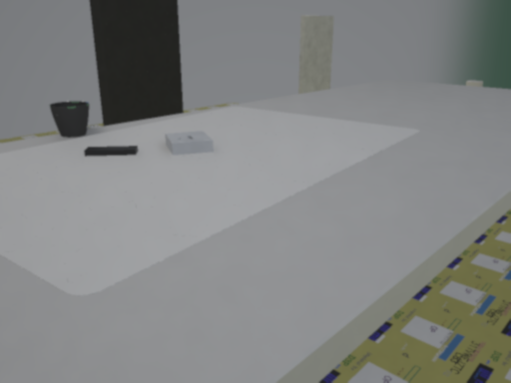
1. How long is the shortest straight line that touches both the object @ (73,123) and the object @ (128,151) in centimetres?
10
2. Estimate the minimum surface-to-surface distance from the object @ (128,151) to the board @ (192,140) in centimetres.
4
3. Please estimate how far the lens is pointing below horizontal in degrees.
20
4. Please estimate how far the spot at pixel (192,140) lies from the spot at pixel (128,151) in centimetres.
9
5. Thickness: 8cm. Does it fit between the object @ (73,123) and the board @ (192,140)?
yes
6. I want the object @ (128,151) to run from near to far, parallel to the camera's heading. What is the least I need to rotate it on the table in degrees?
84
